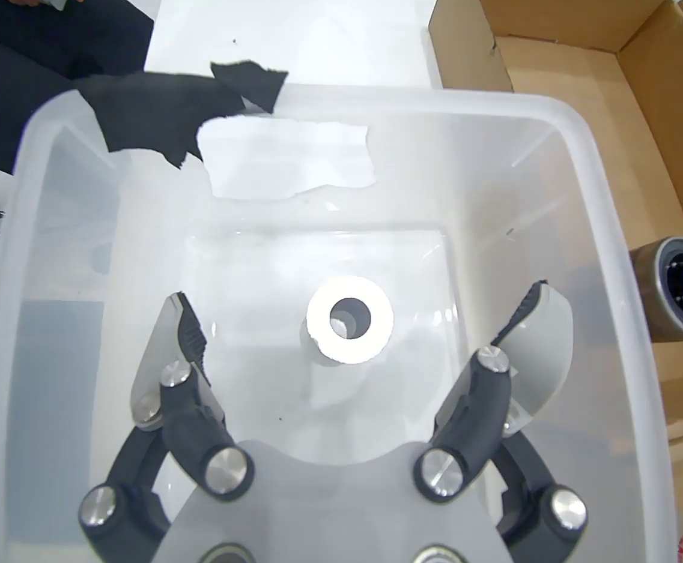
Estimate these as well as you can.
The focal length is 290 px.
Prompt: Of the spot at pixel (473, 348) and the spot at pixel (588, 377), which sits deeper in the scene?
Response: The spot at pixel (473, 348)

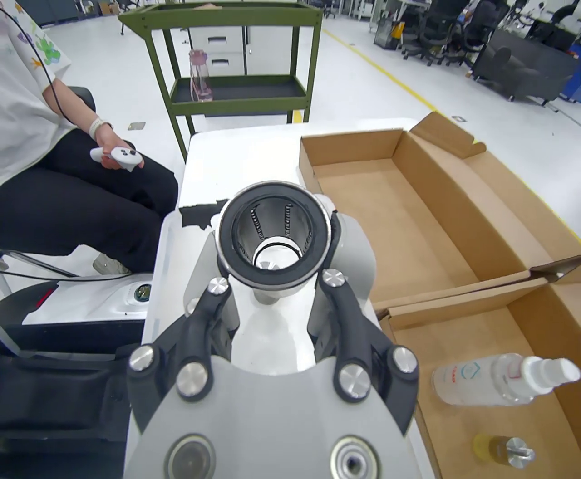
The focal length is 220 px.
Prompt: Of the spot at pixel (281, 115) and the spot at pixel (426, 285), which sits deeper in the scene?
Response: The spot at pixel (281, 115)

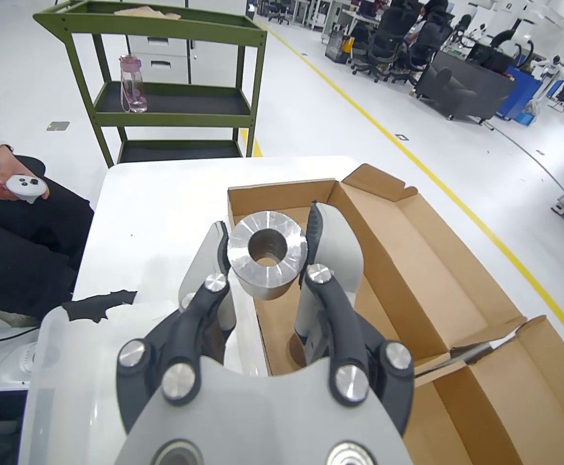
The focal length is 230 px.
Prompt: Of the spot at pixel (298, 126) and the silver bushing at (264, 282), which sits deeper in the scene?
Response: The spot at pixel (298, 126)

